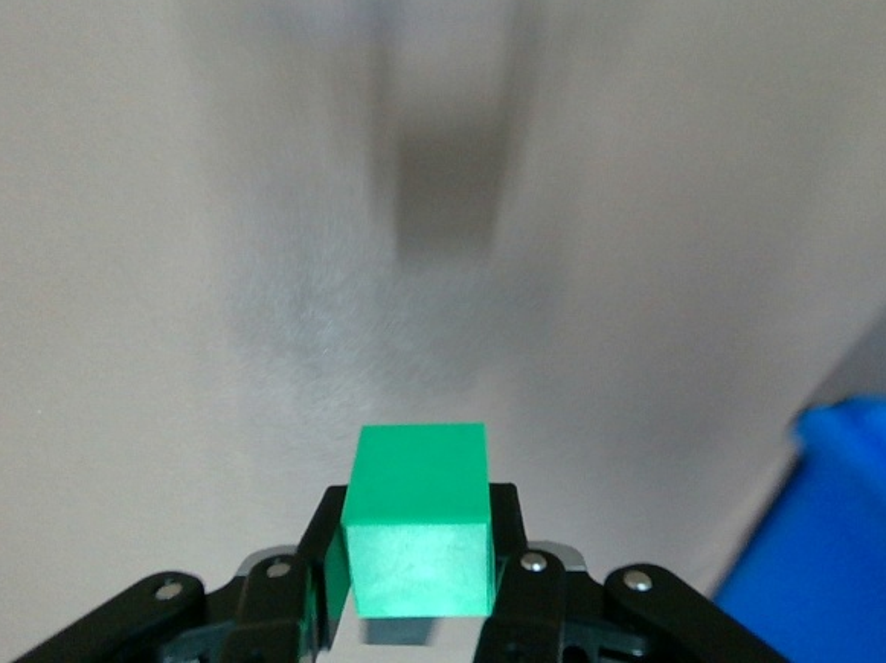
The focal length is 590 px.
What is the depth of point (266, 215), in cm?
20.8
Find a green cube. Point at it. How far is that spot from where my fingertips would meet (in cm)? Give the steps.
Where the fingertips would meet: at (420, 514), depth ≈ 16.4 cm
Green cube: at (418, 535), depth ≈ 13.5 cm
Forward = object depth − fingertip depth = 13.5 − 16.4 = -2.9 cm
Right of the fingertips ≈ 0.1 cm
Down from the fingertips ≈ -0.5 cm
Straight-line distance = √(forward² + right² + down²) = √((-2.9)² + 0.1² + (-0.5)²) = 2.9 cm
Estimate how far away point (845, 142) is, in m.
0.215
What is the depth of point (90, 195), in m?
0.198
